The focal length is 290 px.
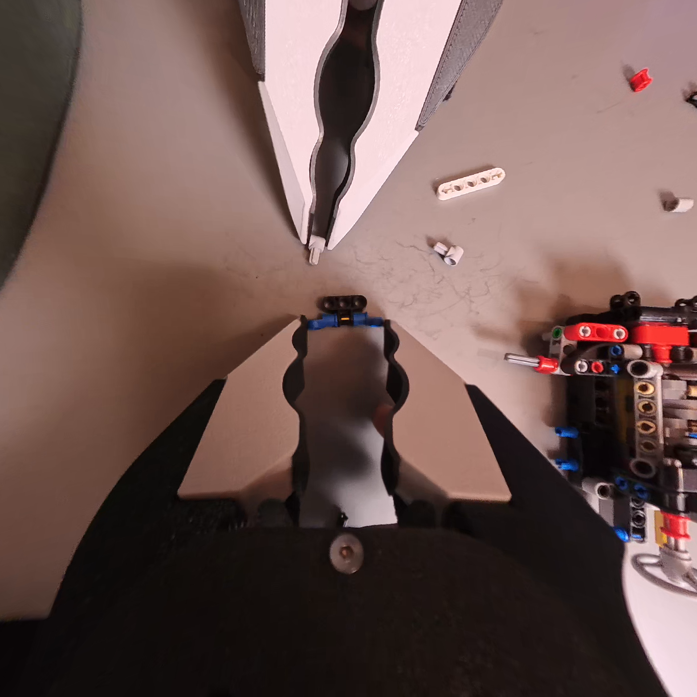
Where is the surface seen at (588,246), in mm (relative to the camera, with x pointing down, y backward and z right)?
(-58, -165, 136)

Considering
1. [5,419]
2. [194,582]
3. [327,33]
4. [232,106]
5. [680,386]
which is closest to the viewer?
[194,582]

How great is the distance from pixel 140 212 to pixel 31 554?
0.580 feet

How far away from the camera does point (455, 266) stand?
0.162 m

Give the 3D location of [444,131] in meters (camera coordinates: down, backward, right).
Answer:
(-0.127, -0.170, 0.056)

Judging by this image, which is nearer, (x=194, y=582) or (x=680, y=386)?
(x=194, y=582)

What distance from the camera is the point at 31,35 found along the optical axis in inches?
5.61

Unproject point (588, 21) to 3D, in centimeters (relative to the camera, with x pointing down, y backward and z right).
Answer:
(-20.2, -18.1, 14.8)

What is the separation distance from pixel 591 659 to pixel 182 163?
8.98 inches

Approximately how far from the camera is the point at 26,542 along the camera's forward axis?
5.48 inches

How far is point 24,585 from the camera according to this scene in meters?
0.137

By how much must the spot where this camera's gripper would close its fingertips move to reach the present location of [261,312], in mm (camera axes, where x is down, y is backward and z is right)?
(-5, -3, -46)

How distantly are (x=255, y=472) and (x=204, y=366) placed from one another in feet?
0.336

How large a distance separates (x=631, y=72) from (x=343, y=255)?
21.1 centimetres

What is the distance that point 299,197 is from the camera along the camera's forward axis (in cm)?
13.4

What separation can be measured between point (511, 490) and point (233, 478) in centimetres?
6.1

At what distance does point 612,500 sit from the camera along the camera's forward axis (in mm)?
134

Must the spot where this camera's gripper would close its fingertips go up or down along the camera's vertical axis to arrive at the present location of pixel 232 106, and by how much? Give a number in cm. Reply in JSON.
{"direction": "up", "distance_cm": 12.4}

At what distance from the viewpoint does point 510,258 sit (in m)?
0.163

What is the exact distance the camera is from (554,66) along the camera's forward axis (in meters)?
0.177

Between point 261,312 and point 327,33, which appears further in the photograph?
point 261,312

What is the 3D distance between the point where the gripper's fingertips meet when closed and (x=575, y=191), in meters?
0.152

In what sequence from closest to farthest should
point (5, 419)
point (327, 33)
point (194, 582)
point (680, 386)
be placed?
1. point (194, 582)
2. point (327, 33)
3. point (680, 386)
4. point (5, 419)

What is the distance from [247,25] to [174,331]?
0.417ft

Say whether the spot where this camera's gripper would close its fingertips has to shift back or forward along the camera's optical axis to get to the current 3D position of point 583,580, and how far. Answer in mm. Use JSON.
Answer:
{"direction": "back", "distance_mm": 103}

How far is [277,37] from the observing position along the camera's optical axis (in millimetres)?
100

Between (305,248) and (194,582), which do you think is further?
(305,248)
